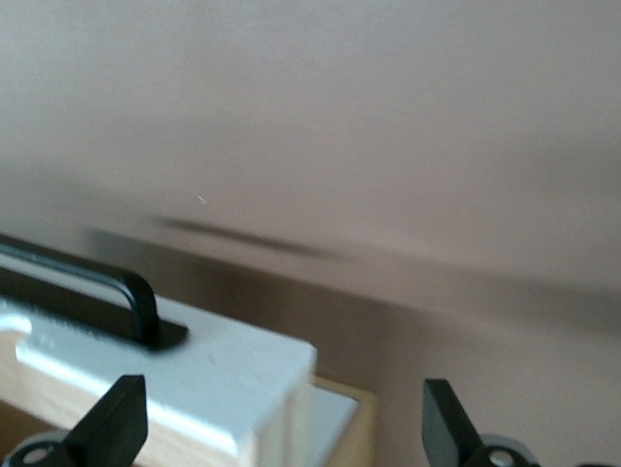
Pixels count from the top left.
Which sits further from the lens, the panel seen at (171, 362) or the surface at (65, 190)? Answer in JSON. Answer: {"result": "surface at (65, 190)"}
